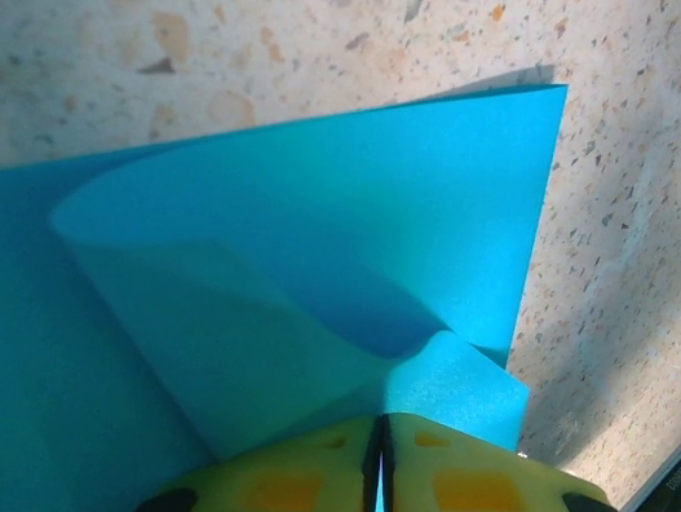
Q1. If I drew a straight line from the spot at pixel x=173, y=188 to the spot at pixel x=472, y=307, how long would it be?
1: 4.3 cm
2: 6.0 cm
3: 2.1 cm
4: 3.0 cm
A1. 2

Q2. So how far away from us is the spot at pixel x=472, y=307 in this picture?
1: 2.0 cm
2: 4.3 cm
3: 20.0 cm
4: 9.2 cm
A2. 4

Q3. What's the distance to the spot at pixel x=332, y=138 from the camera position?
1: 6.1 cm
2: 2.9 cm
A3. 1

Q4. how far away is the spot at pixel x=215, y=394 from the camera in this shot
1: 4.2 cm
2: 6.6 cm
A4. 2

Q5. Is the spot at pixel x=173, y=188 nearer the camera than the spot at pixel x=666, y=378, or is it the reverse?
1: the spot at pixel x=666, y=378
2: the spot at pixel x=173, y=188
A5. 2

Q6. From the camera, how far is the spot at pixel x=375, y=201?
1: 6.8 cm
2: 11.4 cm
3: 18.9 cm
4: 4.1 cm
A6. 1

